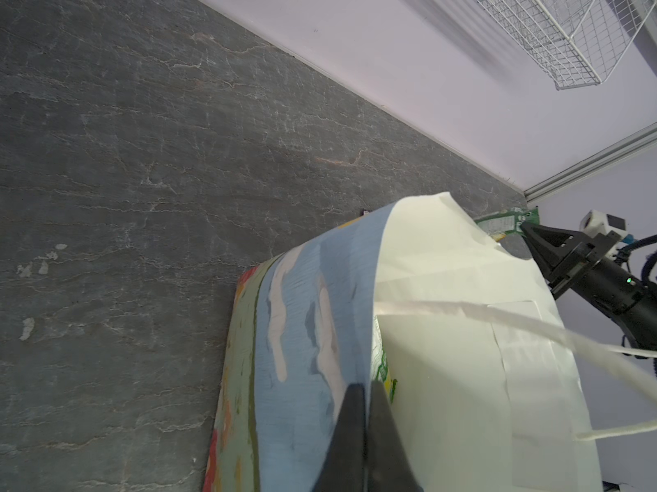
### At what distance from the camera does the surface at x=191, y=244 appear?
~33.8 centimetres

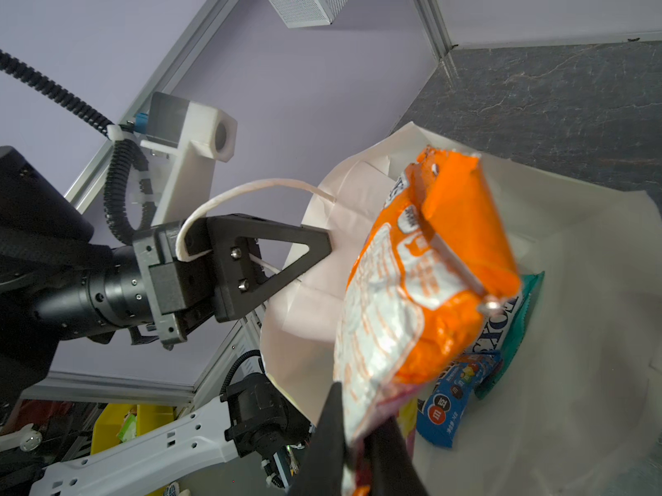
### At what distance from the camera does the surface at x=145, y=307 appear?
~19.7 centimetres

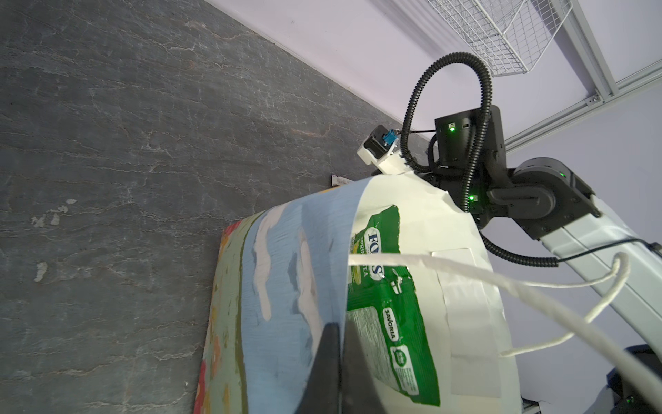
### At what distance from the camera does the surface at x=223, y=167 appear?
~35.7 centimetres

